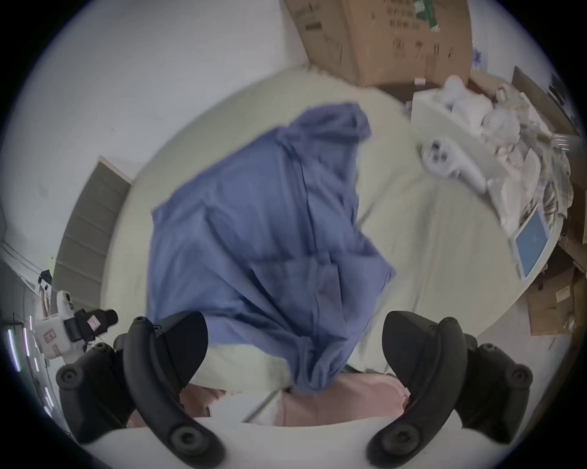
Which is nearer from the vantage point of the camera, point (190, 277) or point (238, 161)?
point (190, 277)

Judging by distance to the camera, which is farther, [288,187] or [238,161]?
[238,161]

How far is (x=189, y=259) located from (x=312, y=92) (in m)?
0.576

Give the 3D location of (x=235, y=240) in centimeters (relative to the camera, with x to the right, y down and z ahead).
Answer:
(-9.7, 0.9, 28.0)

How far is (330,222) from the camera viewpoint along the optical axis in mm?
223

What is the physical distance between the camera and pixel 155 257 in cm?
35.4

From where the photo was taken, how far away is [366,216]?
0.226m

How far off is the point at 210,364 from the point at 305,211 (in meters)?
0.305

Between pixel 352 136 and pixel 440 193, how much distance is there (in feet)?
0.618

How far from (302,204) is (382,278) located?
150 mm

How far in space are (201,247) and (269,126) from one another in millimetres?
342

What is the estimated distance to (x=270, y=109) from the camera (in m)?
0.443

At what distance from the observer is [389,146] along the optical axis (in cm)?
25.5

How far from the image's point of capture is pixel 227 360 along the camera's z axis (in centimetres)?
21.8

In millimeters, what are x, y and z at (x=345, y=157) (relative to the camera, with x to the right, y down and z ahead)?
(88, -133, 269)

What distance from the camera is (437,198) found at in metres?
0.197

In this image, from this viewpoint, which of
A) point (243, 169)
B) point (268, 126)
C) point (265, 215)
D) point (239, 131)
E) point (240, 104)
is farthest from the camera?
point (240, 104)

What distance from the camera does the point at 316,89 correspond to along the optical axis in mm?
425

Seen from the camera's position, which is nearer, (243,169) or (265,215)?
(265,215)

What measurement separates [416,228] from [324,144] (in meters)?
0.212

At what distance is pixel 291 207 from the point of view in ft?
0.850

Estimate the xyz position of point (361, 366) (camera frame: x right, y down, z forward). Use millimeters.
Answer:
(80, 155, 156)

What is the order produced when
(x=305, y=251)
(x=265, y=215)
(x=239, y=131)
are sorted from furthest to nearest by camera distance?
(x=239, y=131), (x=265, y=215), (x=305, y=251)
